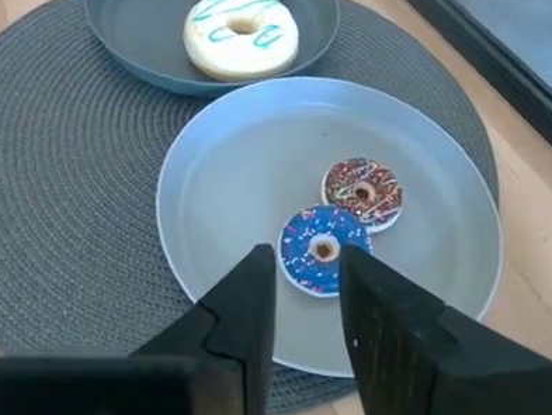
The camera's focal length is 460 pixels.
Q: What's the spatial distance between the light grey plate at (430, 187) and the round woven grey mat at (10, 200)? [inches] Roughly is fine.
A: 10
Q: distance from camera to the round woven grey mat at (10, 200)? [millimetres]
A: 257
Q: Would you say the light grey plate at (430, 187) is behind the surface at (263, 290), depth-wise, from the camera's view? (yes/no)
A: yes
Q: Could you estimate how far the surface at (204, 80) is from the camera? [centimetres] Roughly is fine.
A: 32
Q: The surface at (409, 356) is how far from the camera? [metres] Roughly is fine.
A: 0.07
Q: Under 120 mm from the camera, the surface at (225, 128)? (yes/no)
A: no
